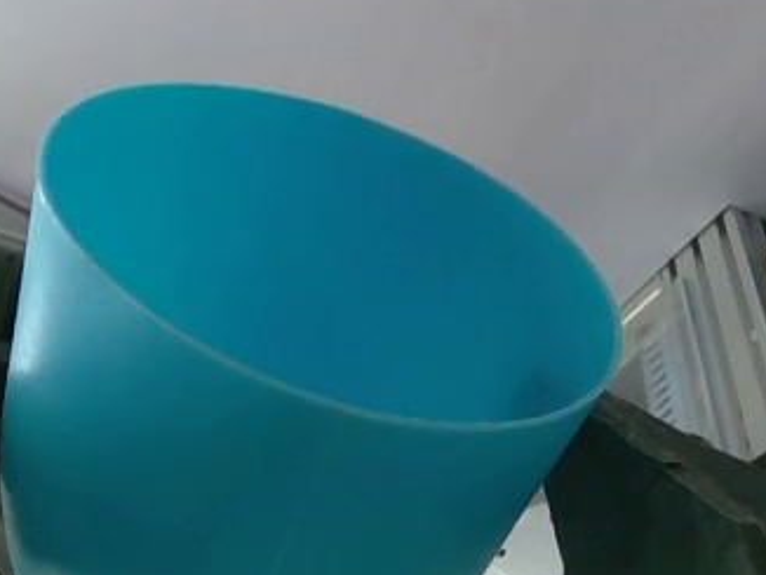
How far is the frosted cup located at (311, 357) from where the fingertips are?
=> 0.024 meters.
